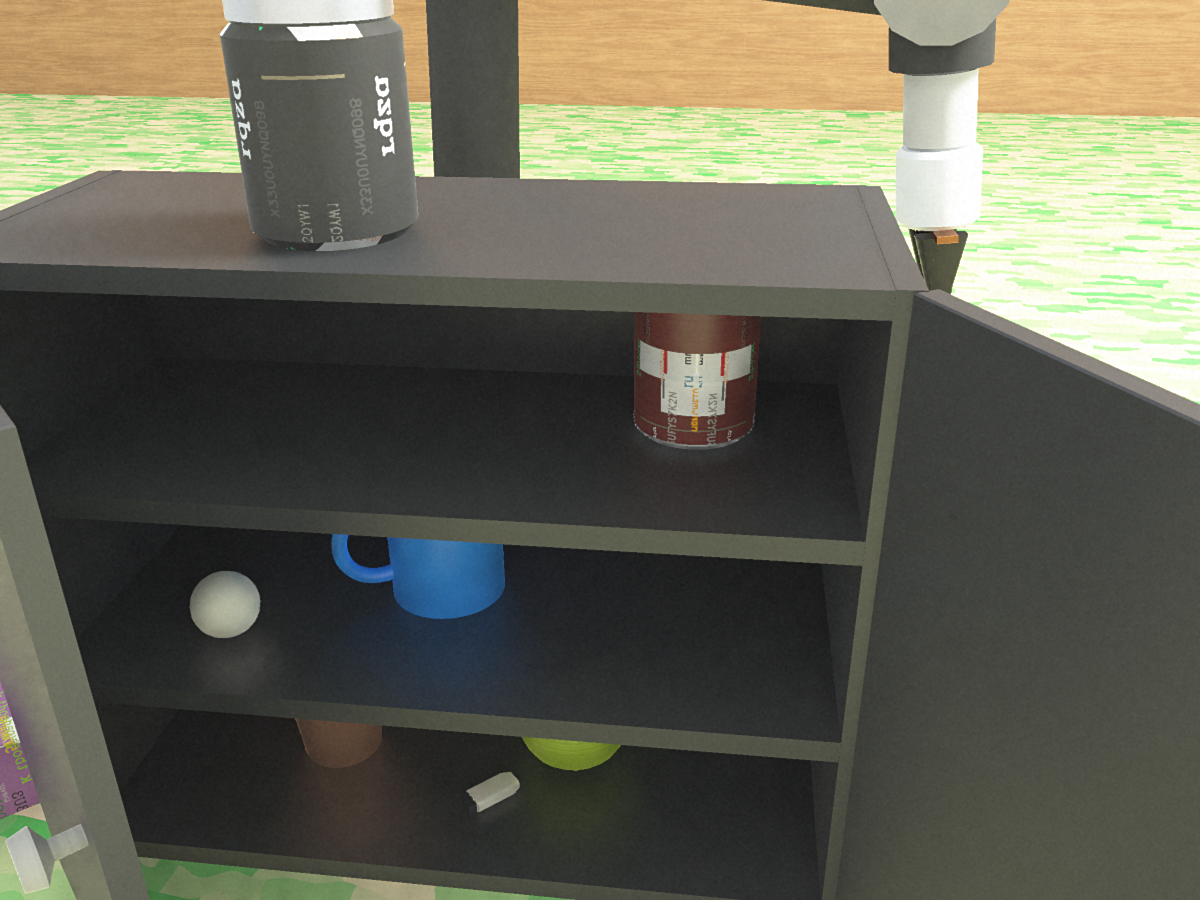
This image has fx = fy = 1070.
Question: From where the camera is, is the plug near [489, 792] the more distant one compared to the spot at pixel [923, 746]?
Answer: yes

Question: how far away is the ball near [224, 604] from the camera in this shot
Report lengths in millimetres. Roughly is fine.
Answer: I'd say 667 millimeters.

Question: Seen from the camera, which is farther off, the spot at pixel [276, 73] or the spot at pixel [492, 622]?
Answer: Farther: the spot at pixel [492, 622]

Question: How far does the spot at pixel [143, 752] lie from the point of view of this shot? Report lengths in millimetres. Roughly is fine.
Answer: 780 millimeters or so.

Question: The spot at pixel [403, 693] — depth? Report lengths in millimetres. Roughly is fine.
Answer: 641 millimeters.

